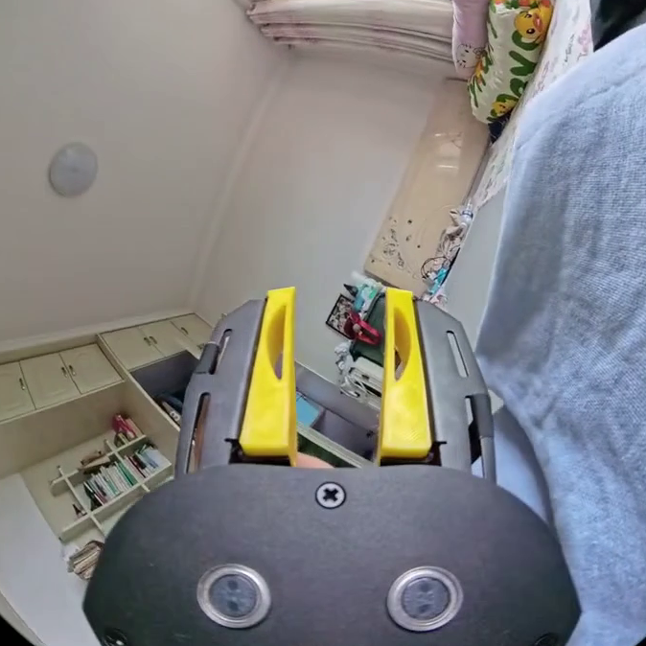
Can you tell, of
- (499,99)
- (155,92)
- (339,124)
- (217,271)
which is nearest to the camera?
(499,99)

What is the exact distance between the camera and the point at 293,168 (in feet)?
9.748

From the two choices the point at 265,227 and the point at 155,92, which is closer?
the point at 155,92

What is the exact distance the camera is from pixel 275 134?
2940 millimetres

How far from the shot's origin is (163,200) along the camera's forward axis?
253.1 cm

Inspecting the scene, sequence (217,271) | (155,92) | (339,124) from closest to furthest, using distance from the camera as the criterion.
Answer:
(155,92) < (339,124) < (217,271)

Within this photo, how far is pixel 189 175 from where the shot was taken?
262.9 cm

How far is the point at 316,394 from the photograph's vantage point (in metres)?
3.420

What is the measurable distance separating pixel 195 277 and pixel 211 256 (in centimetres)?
38.1

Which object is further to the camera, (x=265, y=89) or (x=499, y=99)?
(x=265, y=89)

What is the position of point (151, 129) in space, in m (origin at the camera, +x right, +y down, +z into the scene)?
(-1.768, -1.846, 1.919)

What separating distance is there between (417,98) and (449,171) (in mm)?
1039

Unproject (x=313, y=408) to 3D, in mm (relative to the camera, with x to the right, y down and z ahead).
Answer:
(-121, 1097, 3378)

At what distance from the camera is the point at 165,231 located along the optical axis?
9.097 ft

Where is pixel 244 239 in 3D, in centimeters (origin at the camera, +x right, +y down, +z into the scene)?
(-104.9, -108.9, 336.7)

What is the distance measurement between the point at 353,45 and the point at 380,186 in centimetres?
178.0

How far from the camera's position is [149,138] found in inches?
77.20

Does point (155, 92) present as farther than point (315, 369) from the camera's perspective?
No

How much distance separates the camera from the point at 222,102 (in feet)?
7.740

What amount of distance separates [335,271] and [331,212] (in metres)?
0.704

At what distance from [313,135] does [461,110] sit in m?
1.813

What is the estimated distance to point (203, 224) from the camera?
320.2cm

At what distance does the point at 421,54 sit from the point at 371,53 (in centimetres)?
69.1
